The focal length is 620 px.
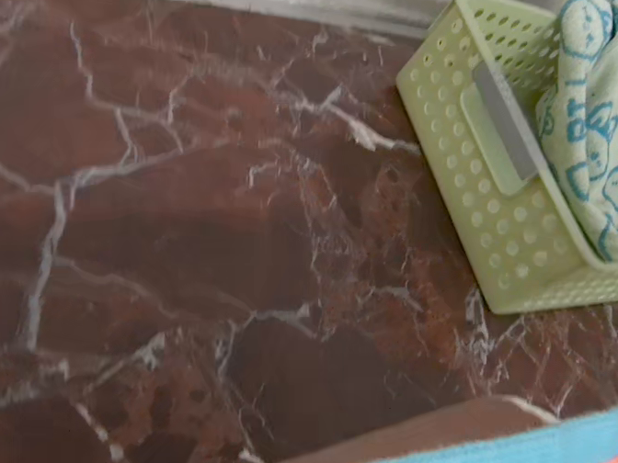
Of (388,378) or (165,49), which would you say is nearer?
(388,378)

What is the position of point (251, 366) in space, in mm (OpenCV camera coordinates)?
(-30, 64, 308)

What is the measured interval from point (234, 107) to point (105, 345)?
0.18 metres

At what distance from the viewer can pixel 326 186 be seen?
1.324 feet

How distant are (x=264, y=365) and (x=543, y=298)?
208 mm

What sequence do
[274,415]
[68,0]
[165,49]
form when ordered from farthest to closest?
[165,49] > [68,0] > [274,415]

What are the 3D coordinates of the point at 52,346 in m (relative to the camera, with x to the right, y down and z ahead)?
(-0.112, 0.047, 0.258)

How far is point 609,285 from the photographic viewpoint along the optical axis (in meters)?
0.44

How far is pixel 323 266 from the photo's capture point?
0.37 meters

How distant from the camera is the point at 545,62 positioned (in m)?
0.56

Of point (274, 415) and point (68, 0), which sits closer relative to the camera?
point (274, 415)

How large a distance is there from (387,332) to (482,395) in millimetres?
73

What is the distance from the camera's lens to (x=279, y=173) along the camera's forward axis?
0.39m

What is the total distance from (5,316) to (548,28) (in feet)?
1.51

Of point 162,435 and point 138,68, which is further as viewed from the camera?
point 138,68

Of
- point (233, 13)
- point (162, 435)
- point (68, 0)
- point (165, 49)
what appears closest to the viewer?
point (162, 435)

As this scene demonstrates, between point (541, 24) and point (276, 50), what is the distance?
22.1cm

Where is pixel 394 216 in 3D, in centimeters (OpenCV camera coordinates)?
(5.6, -0.9, 42.7)

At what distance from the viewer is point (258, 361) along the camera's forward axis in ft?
1.02

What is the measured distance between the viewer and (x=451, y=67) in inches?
17.81

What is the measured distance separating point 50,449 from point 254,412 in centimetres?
9.7

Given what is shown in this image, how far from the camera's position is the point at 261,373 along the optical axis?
0.31 meters

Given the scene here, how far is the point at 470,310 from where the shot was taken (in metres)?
0.42
